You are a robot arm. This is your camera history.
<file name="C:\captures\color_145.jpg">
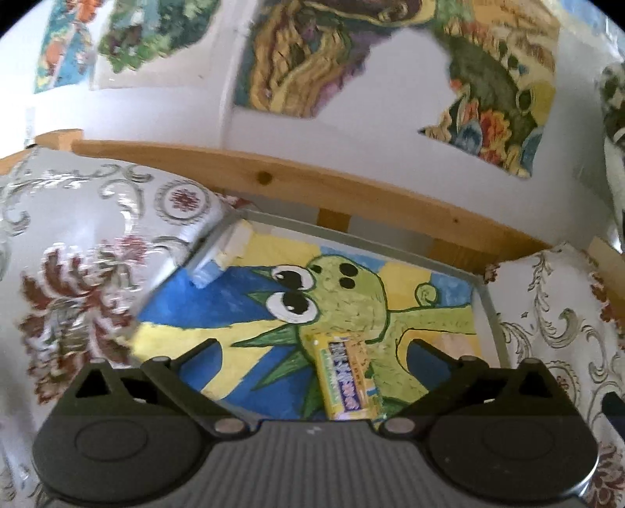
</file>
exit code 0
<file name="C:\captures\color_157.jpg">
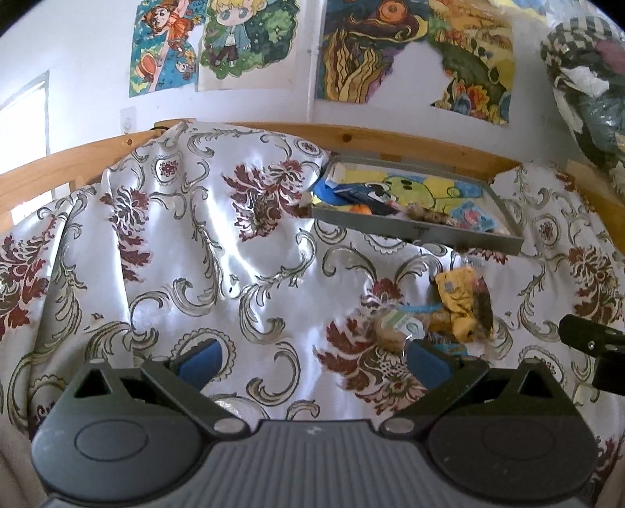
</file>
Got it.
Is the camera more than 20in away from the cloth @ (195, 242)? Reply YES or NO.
NO.
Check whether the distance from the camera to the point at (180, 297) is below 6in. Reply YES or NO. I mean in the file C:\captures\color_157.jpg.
NO.
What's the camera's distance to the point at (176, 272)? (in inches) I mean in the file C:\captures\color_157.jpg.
13.0in.
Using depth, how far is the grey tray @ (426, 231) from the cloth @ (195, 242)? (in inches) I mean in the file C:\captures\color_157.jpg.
12.9in.
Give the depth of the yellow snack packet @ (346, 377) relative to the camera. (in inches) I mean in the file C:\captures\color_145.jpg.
9.6in.
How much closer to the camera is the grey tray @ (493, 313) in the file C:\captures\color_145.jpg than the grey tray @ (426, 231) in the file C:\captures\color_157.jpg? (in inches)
3.6in.
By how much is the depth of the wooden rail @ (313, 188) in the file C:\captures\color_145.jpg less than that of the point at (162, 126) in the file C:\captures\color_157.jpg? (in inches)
7.3in.
